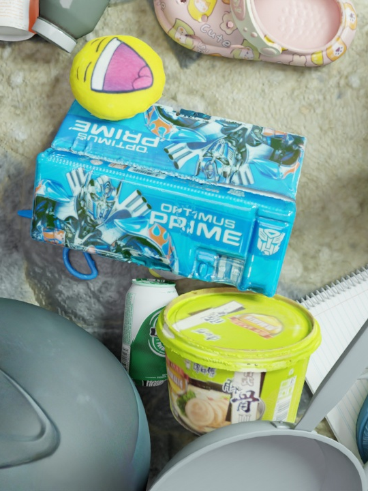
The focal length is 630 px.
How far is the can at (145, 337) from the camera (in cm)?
62.0
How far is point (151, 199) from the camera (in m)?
0.554
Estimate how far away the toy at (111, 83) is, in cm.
61.1
